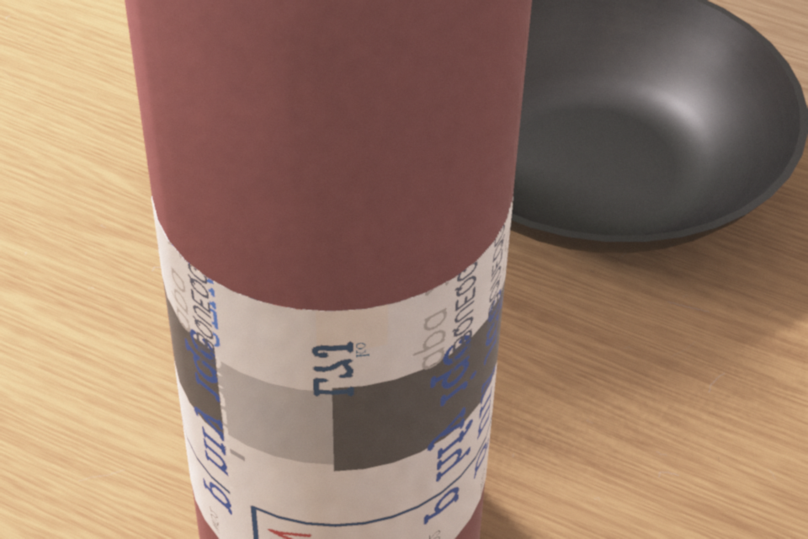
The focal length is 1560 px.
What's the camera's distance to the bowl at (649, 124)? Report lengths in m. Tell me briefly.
0.622 m, roughly.
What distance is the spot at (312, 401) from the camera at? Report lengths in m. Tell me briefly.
0.373 m from the camera.
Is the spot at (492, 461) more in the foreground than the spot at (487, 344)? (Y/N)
N.
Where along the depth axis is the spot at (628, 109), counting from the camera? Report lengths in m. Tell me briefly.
Somewhere near 0.627 m.
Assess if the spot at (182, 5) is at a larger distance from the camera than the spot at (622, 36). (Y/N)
N.
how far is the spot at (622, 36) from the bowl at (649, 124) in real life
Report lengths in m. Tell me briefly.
Just about 0.040 m.
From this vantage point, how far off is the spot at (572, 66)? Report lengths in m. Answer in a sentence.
The depth is 0.636 m.
